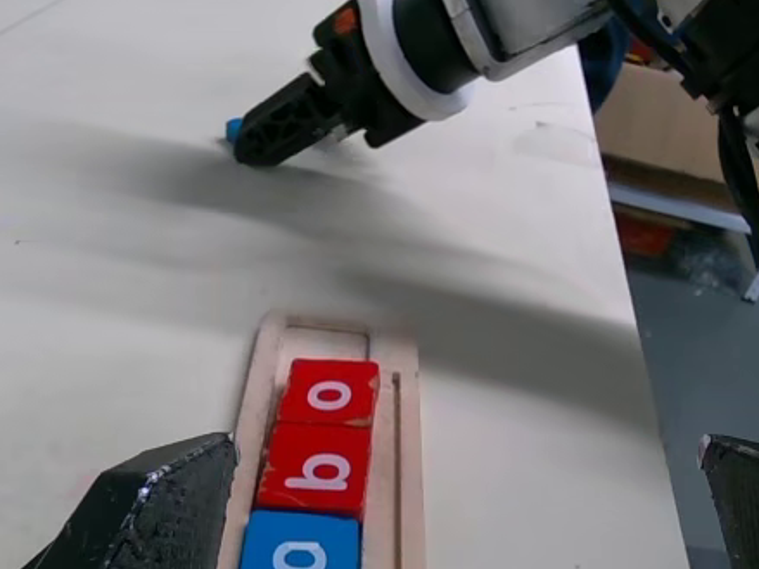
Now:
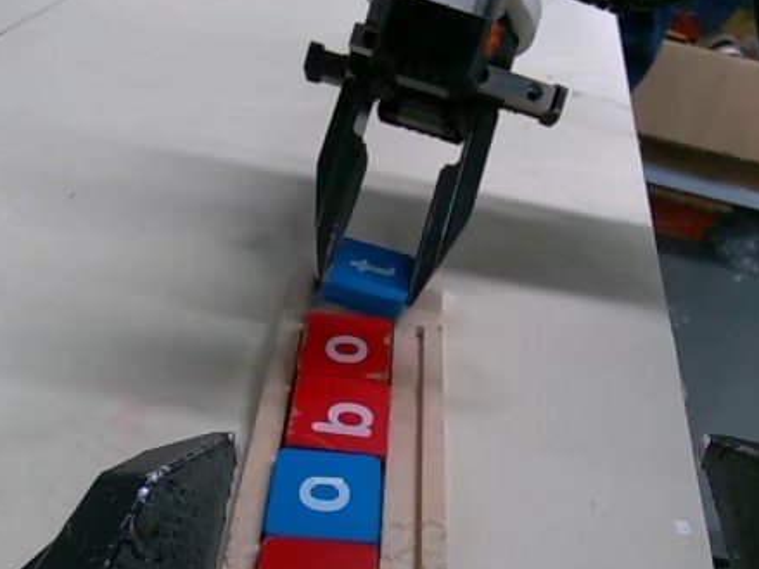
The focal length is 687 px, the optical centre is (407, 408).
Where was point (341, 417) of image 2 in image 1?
[316, 471]
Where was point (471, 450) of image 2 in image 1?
[449, 504]
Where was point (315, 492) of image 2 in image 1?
[289, 558]
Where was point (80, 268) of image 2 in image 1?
[34, 316]
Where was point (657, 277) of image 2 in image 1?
[630, 313]
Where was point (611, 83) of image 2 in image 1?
[574, 113]
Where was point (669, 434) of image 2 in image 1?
[649, 480]
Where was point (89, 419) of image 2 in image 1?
[44, 483]
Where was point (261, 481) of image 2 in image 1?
[233, 546]
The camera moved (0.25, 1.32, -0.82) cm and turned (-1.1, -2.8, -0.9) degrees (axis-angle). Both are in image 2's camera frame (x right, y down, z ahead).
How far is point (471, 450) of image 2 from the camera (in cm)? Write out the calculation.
Match in image 1: (449, 504)
Lens distortion: small
With the camera's turn undone = (449, 504) rotated by (1.1, 2.8, 0.9) degrees = (481, 492)
Parallax in y = 492 - 450 = 42 px
Pixels from centre = 492 - 408 = 84 px
Depth = (focal length * move down - pixels from centre * move ahead) / parallax = (687 * 1.32 - 84 * (-0.82)) / 42 = (906.84 - (-68.88)) / 42 = 975.72 / 42 = 23.2 cm
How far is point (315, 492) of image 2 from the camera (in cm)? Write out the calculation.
Match in image 1: (289, 558)
Lens distortion: small
With the camera's turn undone = (289, 558) rotated by (1.1, 2.8, 0.9) degrees = (321, 542)
Parallax in y = 542 - 492 = 50 px
Pixels from centre = 542 - 408 = 134 px
Depth = (focal length * move down - pixels from centre * move ahead) / parallax = (687 * 1.32 - 134 * (-0.82)) / 50 = (906.84 - (-109.88)) / 50 = 1016.72 / 50 = 20.3 cm
